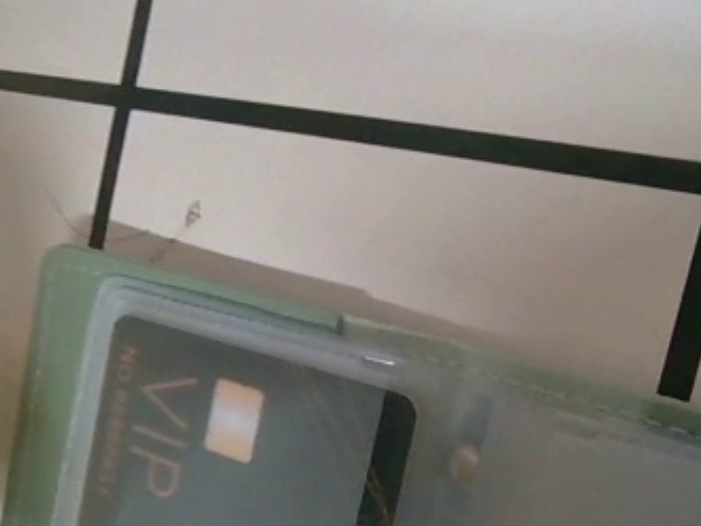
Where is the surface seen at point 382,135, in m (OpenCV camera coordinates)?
(0.005, -0.019, 0.127)

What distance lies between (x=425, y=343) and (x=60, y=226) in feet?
0.248

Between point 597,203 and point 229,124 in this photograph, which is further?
point 229,124

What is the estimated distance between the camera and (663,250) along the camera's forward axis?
0.351 feet

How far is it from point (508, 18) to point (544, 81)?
11mm

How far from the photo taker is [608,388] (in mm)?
108

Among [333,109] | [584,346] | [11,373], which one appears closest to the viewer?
[584,346]

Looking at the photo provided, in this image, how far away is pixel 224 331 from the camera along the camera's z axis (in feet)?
0.440

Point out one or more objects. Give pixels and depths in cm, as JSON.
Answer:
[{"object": "glossy dark grey credit card", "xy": [216, 520], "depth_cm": 13.2}]

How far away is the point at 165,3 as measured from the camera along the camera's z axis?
0.149 metres

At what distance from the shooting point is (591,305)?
110 mm

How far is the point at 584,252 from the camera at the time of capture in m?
0.111

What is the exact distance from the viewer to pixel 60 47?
0.523ft

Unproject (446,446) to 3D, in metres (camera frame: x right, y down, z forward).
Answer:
(0.013, 0.026, 0.117)

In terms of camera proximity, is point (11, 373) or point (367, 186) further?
point (11, 373)

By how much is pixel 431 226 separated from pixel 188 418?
51 millimetres

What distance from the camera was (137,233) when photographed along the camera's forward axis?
0.147 m
